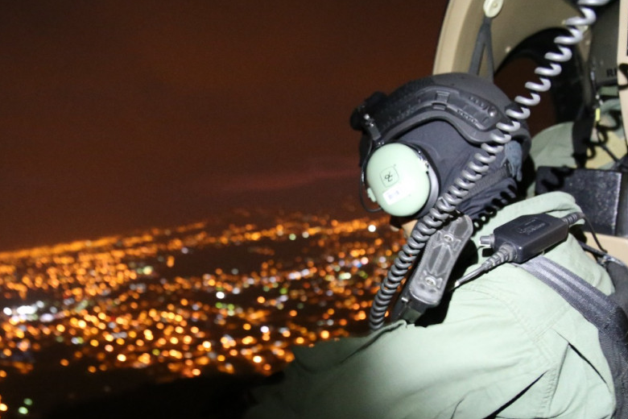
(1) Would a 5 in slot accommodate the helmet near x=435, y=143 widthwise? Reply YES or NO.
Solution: NO
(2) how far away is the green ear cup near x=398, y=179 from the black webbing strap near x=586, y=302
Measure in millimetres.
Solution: About 288 mm apart.
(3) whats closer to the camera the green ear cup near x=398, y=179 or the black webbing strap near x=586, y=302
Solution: The black webbing strap sits closer.
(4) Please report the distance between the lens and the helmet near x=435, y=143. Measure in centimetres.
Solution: That's 76.9 cm.
